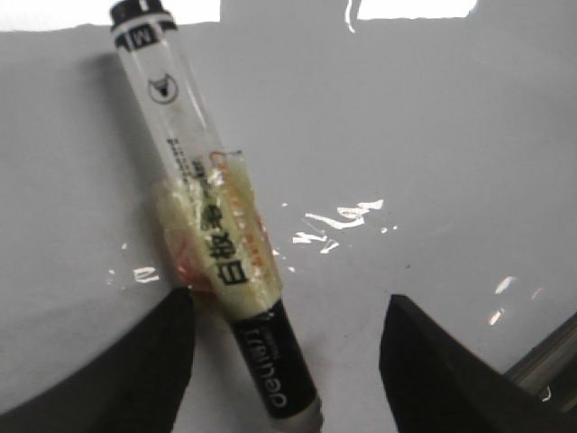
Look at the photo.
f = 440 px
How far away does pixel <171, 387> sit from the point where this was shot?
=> 96 millimetres
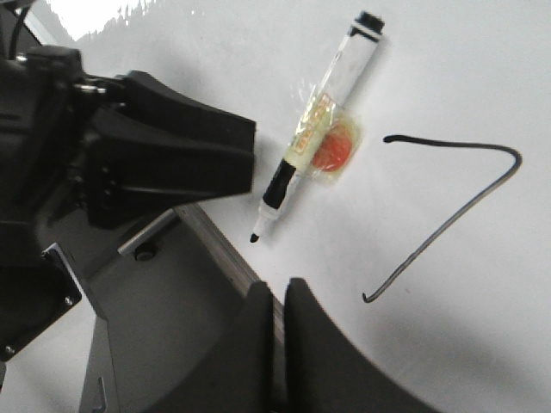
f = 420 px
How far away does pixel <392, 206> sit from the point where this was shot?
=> 218 millimetres
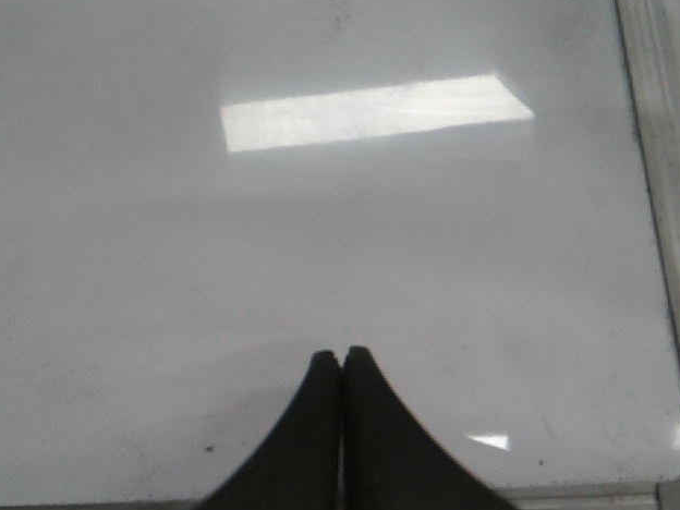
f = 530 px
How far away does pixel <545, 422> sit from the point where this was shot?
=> 141 millimetres
